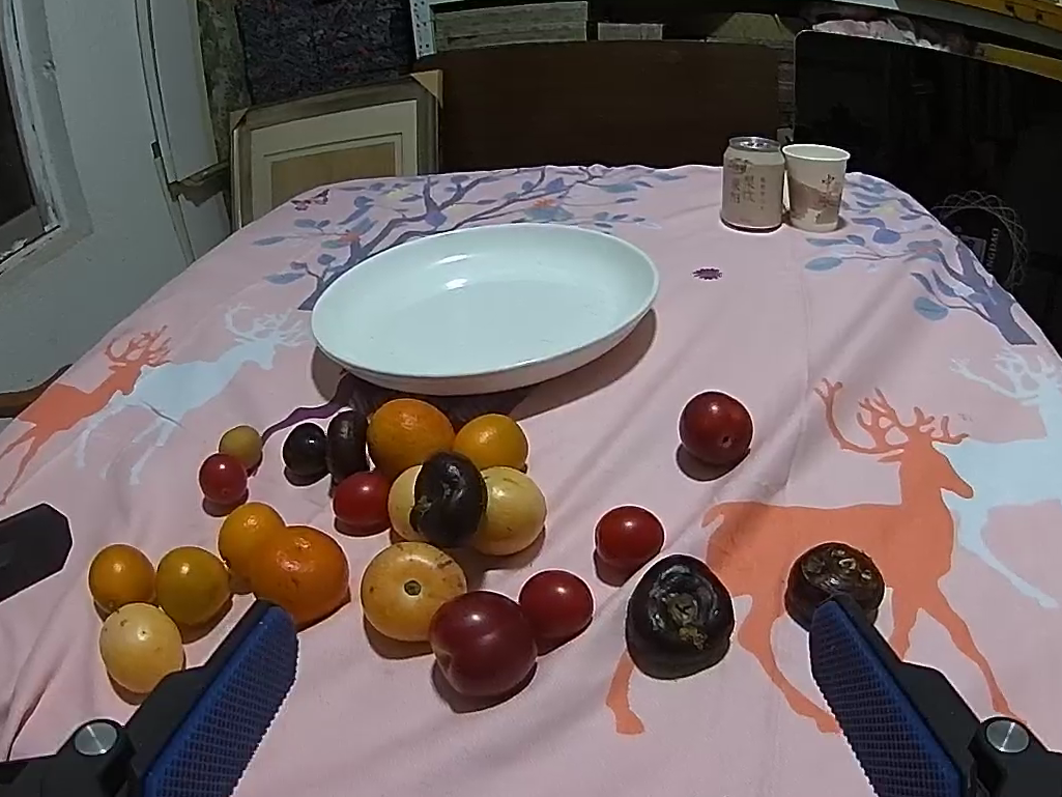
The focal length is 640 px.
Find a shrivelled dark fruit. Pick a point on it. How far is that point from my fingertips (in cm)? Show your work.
Where the fingertips would meet: at (563, 599), depth ≈ 12.9 cm
Shrivelled dark fruit: at (677, 626), depth ≈ 23.7 cm
Ahead = object depth - fingertip depth = 23.7 - 12.9 = 10.8 cm
Right of the fingertips ≈ 4.5 cm
Down from the fingertips ≈ 4.3 cm
Total distance = √(ahead² + right² + down²) = √(10.8² + 4.5² + 4.3²) = 12.5 cm
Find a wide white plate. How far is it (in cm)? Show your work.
Pixel: (476, 309)
Opposite edges: (312, 327), (656, 291)
Apparent size = √((656 - 312)² + (327 - 291)²) = 346 px
Real size ≈ 24.9 cm
Distance = focal length × real size / apparent size = 640 × 24.9 / 346 = 46.1 cm
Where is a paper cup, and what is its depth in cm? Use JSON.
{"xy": [814, 168], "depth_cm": 57.4}
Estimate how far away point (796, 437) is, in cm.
33.1
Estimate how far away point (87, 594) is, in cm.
26.5
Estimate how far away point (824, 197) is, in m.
0.590
